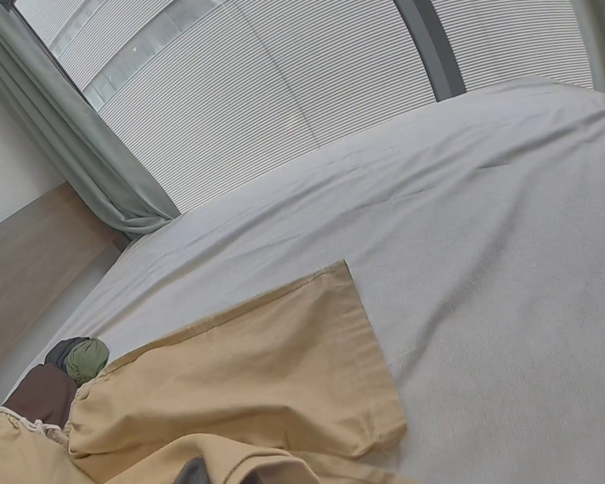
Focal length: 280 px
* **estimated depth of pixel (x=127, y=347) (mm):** 436
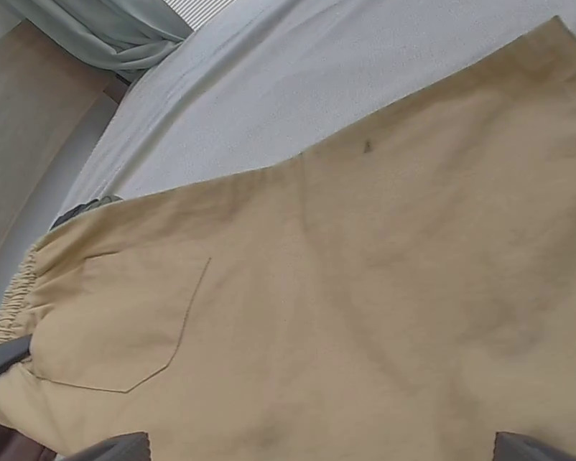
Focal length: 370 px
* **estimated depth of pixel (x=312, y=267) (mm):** 191
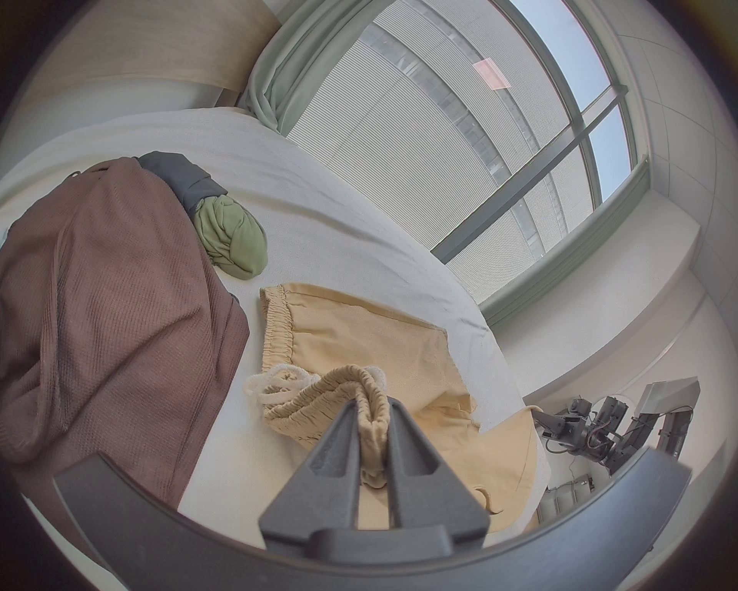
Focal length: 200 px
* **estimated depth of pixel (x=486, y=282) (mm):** 1626
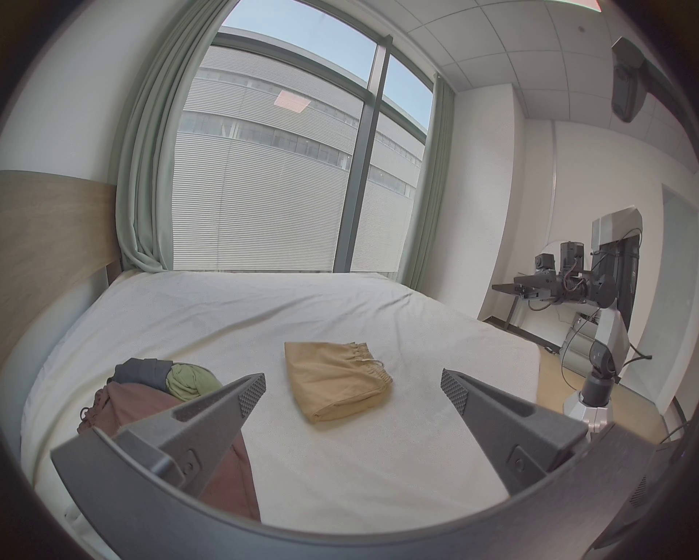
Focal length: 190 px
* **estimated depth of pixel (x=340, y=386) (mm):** 384
